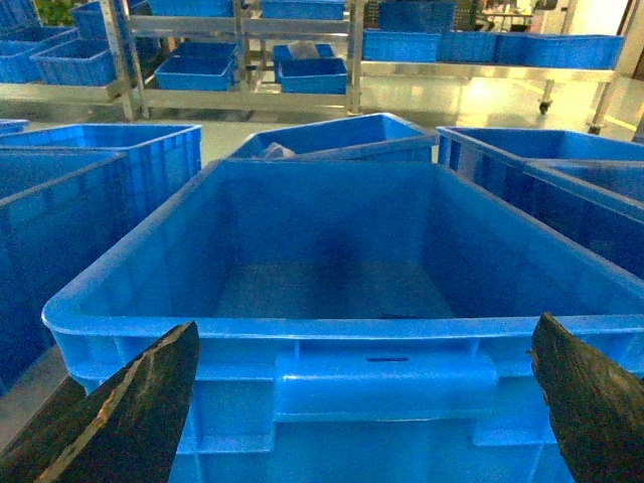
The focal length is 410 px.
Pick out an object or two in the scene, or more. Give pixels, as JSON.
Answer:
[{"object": "rack", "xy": [243, 61]}]

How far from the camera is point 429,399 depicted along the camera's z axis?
0.602 ft

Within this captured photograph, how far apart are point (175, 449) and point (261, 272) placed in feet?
1.677

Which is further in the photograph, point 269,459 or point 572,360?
point 269,459

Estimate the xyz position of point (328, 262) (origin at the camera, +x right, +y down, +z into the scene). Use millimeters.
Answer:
(-4, 17, 629)

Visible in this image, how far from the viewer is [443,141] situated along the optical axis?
3.135 feet

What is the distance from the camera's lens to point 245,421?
20.2 centimetres

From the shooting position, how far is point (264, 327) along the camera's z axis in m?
0.177

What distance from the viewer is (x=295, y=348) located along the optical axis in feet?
0.585

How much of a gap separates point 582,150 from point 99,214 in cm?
101.0

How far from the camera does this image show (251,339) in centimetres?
17.9

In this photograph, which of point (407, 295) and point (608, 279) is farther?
point (407, 295)

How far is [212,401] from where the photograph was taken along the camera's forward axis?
0.196 metres

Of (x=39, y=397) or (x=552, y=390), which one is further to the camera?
(x=39, y=397)

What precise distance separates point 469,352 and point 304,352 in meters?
0.075

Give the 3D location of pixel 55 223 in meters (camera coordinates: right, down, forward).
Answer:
(-0.294, -0.029, 0.434)

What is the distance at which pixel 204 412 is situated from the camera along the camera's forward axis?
0.199 m

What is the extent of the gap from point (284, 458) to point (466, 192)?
1.153ft
